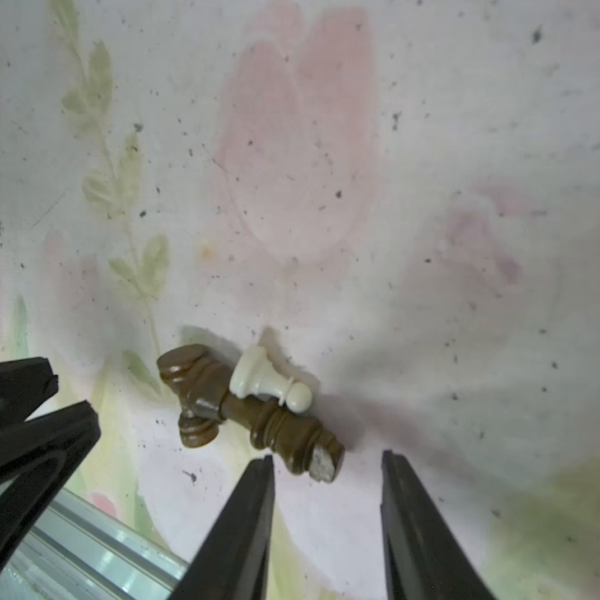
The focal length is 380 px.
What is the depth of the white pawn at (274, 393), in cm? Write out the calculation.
Actual size ≈ 2.3 cm
Opposite edges: (238, 362), (296, 413)
Size in the image = √((296 - 238)² + (413 - 362)²) = 77 px
Depth = focal length × actual size / size in the image = 380 × 2.3 / 77 = 11.4 cm
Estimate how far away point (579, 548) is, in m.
0.090
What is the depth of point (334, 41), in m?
0.096
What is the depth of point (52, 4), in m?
0.144
